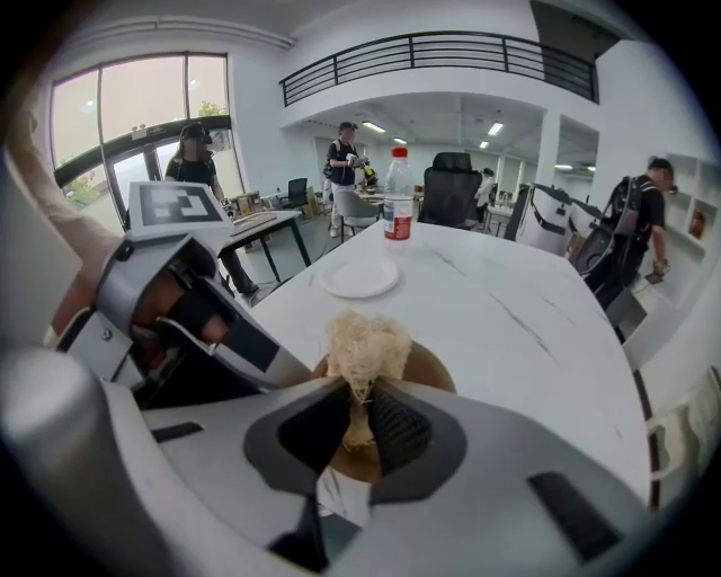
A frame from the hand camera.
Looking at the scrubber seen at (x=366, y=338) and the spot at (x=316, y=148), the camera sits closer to the scrubber seen at (x=366, y=338).
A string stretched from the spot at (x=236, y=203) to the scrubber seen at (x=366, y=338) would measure 116 in.
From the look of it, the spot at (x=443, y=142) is 153 in from the camera.
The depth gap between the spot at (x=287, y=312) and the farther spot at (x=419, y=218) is 49 in.
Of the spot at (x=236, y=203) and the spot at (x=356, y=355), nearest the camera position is the spot at (x=356, y=355).
